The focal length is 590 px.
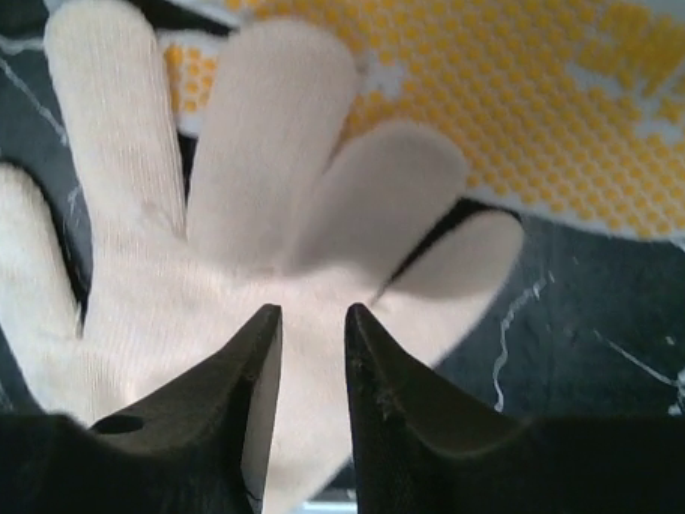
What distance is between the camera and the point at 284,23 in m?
0.127

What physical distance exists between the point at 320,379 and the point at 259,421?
61 millimetres

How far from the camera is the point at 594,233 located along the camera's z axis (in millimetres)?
154

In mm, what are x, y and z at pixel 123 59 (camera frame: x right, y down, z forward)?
(-52, -47, 136)

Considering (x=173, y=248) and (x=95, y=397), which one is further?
(x=95, y=397)

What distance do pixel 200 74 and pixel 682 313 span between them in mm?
143

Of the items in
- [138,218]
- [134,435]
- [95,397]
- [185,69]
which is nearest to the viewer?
[134,435]

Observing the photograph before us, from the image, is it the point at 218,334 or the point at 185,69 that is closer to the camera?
the point at 185,69

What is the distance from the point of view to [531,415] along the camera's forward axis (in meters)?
0.189

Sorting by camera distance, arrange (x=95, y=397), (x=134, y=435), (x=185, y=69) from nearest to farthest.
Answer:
1. (x=134, y=435)
2. (x=185, y=69)
3. (x=95, y=397)

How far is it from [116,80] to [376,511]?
0.112 m

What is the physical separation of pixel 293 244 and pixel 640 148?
86 millimetres

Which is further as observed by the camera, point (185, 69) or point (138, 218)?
point (138, 218)

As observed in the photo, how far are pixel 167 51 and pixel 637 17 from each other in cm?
10.3

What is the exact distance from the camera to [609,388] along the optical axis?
7.09 inches

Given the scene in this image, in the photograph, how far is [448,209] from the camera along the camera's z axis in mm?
151

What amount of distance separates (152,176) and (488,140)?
0.277ft

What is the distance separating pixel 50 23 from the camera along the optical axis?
5.28 inches

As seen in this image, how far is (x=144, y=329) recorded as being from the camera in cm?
17.6

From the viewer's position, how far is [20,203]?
160 millimetres

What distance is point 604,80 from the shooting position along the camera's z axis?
128 mm

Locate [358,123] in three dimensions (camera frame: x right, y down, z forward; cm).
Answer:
(0.4, -3.1, 13.8)

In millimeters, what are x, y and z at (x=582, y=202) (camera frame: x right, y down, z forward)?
(59, -14, 146)
